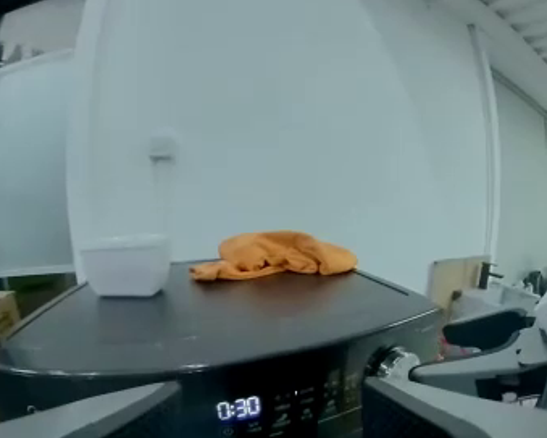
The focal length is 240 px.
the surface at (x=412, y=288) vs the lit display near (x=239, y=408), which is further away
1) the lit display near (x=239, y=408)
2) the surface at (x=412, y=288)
2)
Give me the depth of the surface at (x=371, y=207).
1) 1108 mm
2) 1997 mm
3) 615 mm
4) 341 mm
1)
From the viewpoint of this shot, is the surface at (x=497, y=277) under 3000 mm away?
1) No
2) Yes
2)
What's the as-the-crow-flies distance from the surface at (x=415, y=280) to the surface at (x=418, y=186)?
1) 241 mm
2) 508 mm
2)
